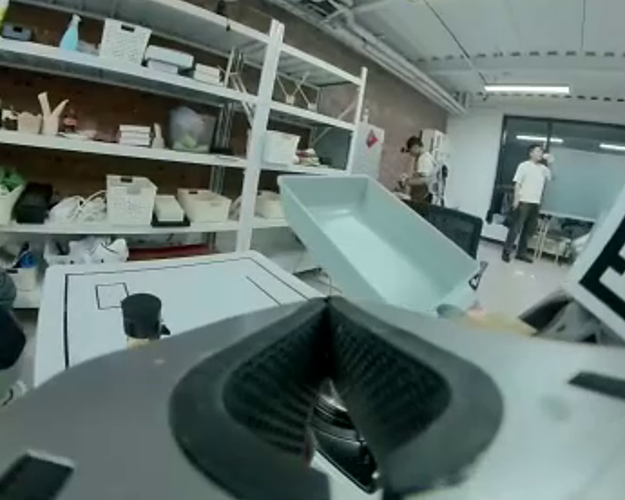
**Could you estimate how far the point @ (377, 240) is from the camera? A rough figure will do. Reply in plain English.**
About 37 cm.

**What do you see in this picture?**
Beyond my gripper's dark jaws there is a white table and a tilted pale green tray, with storage shelves full of bins on the left and two people in the background of the room.

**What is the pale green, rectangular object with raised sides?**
It is an empty tray or shallow bin.

